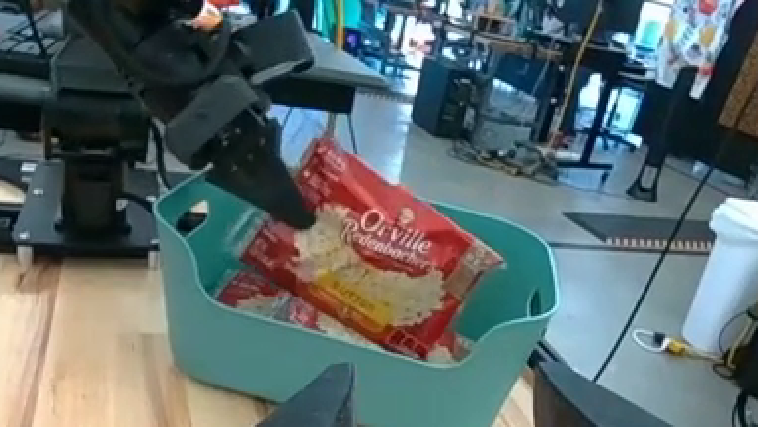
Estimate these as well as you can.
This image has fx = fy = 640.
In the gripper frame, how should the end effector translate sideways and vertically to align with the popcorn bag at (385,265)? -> Move the gripper 1.6 centimeters left and 9.5 centimeters down.
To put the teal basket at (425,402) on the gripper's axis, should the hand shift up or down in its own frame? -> You'd move down.
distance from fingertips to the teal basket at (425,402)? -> Something like 30.9 centimeters.
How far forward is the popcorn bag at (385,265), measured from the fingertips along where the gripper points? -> About 32.6 centimeters, forward only.
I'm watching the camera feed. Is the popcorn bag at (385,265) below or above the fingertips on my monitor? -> The popcorn bag at (385,265) appears above the fingertips in the photo.
